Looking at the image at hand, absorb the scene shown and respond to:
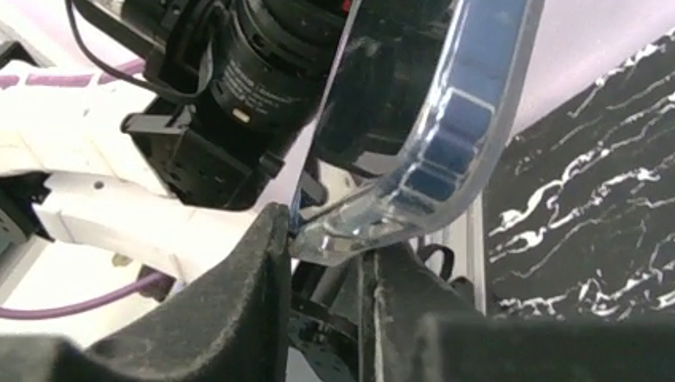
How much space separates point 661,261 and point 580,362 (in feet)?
1.463

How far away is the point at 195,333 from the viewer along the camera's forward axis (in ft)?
0.261

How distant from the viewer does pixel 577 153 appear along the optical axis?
580 mm

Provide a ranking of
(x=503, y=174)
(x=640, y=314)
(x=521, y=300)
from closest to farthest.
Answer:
(x=640, y=314), (x=521, y=300), (x=503, y=174)

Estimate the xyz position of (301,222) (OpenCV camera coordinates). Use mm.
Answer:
(-6, 6, 128)

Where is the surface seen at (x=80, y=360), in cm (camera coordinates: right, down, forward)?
(-1.4, 0.9, 4.0)

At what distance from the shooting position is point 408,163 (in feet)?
0.300

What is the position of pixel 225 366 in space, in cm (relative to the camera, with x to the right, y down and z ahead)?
(-1.0, 1.6, 6.5)

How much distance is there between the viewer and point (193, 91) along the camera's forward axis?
12.30 inches

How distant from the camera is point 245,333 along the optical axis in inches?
3.19

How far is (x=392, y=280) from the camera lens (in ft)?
0.323

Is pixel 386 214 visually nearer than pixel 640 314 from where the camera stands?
Yes

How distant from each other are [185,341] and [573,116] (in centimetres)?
59.7

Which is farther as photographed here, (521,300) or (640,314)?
(521,300)

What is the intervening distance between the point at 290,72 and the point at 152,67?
0.075 metres

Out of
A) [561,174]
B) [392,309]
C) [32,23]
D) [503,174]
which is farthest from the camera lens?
[32,23]

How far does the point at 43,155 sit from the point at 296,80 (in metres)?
0.243

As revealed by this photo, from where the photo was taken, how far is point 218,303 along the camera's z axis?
9.2cm

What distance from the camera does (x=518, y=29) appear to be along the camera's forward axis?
0.300ft

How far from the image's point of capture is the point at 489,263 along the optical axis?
57.4 cm

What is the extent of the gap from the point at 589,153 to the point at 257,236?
50.0 cm

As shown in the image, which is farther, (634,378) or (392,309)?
(392,309)

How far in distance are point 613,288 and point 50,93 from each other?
14.70 inches
